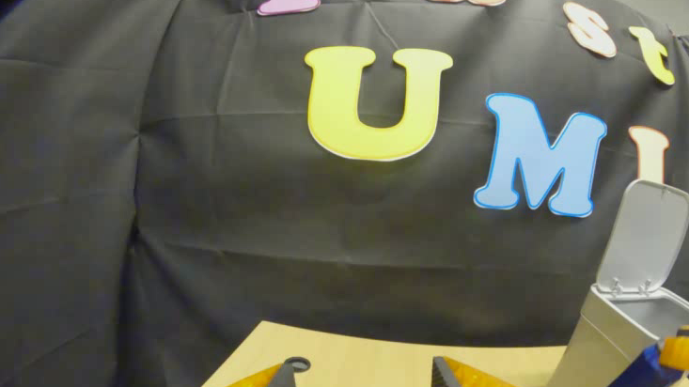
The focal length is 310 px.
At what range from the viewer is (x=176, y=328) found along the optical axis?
744 mm

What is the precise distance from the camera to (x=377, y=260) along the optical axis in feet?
2.333

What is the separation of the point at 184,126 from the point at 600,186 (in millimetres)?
1214

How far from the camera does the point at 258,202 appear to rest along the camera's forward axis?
74.0cm

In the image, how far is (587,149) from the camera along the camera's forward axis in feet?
2.083

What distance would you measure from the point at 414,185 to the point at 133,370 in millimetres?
1119

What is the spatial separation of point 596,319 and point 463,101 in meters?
0.633

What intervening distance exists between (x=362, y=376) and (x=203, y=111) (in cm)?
85.7

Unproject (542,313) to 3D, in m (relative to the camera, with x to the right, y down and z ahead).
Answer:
(0.563, 0.364, 0.648)

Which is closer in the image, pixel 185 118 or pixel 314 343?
pixel 314 343

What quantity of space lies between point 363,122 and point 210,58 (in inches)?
21.46

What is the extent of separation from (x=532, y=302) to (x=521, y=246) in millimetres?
193

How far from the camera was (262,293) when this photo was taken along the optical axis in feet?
2.390

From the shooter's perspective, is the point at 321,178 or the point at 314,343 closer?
the point at 314,343

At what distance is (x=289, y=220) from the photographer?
0.733 m

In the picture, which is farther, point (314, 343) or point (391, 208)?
point (391, 208)

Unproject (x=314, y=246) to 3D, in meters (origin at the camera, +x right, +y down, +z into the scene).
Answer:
(-0.075, 0.147, 0.726)

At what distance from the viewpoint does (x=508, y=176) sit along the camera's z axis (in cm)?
66.9

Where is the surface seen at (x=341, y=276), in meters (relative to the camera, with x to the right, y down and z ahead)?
(-0.008, 0.233, 0.716)

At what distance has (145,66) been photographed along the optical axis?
0.755 metres

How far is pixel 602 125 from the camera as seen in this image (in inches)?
24.63
